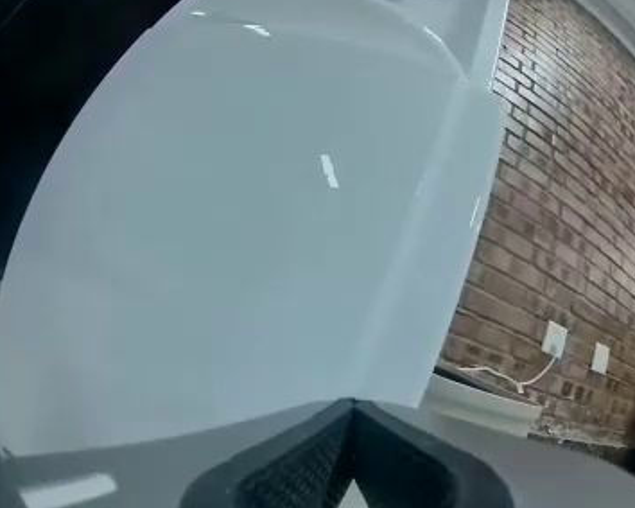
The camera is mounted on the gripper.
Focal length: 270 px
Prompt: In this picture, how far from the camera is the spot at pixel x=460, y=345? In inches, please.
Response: The estimated depth of the spot at pixel x=460, y=345 from the camera is 21.5 in.

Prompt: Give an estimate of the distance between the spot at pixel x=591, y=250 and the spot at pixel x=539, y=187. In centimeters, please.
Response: Between the spot at pixel x=591, y=250 and the spot at pixel x=539, y=187, the distance is 28.5 cm.

